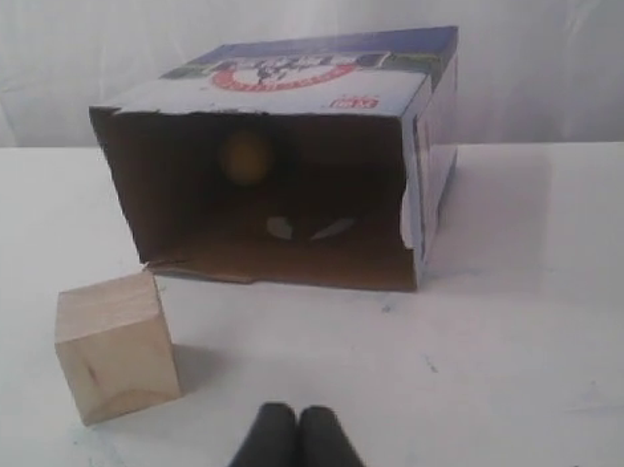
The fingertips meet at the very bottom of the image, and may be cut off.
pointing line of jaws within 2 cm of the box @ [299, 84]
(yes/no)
no
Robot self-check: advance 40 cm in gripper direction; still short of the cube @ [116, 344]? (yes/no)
no
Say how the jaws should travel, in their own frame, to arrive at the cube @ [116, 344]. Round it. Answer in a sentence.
The TCP reaches the cube @ [116, 344] after a tool-frame translation of 10 cm left, 10 cm down and 24 cm forward.
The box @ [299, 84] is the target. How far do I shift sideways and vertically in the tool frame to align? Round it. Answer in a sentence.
The sideways and vertical offset from the gripper's axis to the box @ [299, 84] is 1 cm right and 4 cm up.
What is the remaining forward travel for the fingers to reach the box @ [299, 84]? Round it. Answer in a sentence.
The box @ [299, 84] lies ahead of the gripper tips, along the gripper axis, by 41 cm.
